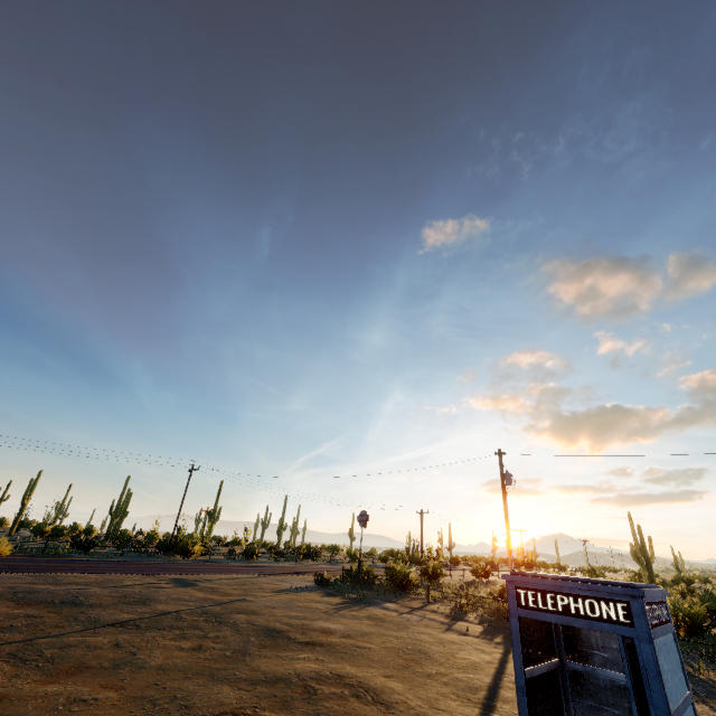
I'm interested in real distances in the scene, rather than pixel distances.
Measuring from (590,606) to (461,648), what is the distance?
470 inches

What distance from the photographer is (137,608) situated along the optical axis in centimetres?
1293

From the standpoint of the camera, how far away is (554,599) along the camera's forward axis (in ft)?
9.46

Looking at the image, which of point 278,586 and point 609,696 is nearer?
point 609,696

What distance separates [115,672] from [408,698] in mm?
6253

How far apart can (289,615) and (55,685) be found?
8.15m

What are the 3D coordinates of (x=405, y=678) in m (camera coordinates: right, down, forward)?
(1.15, 7.74, 8.64)

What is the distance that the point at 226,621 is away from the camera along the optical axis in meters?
12.0

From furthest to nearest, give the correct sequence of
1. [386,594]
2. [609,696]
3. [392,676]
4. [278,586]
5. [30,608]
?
1. [386,594]
2. [278,586]
3. [30,608]
4. [392,676]
5. [609,696]

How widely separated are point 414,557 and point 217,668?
51554 millimetres

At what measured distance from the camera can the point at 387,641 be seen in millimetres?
11695

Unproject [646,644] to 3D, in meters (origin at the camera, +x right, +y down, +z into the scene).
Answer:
(1.96, 1.95, 2.43)

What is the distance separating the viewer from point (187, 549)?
101 feet

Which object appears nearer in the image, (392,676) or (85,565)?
(392,676)

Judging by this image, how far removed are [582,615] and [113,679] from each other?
9.35 metres

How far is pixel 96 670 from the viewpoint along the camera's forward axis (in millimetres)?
7664

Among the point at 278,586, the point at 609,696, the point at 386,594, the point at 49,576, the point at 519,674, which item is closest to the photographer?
the point at 519,674

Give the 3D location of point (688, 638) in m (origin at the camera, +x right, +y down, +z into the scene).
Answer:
(15.11, 12.81, 16.36)

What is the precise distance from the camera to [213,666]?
840 cm

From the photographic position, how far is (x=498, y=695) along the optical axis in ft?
26.7

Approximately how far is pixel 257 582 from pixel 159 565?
8.50m

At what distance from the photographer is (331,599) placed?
18.2 meters

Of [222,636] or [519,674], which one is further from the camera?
[222,636]
